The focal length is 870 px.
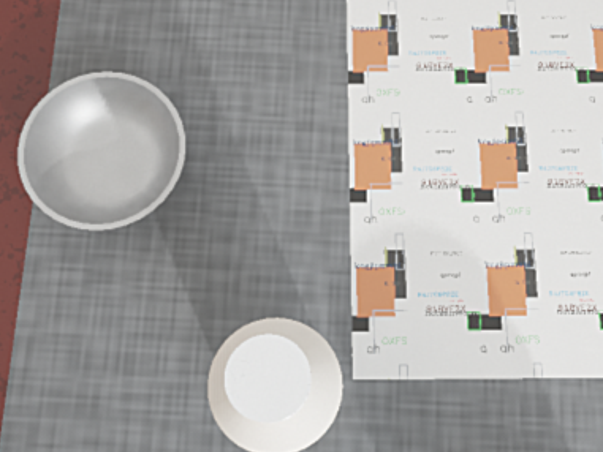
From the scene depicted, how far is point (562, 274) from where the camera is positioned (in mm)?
475

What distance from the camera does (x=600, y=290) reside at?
473 mm

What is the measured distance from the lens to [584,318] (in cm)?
46.9

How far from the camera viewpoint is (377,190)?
1.602 feet

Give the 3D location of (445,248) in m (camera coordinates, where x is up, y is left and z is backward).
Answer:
(-0.013, -0.080, -0.480)

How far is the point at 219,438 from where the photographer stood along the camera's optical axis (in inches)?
18.10

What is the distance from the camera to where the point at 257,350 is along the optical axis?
1.004ft

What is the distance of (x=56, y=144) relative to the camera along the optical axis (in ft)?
1.602

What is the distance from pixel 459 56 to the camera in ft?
1.660

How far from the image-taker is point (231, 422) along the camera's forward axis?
337 mm
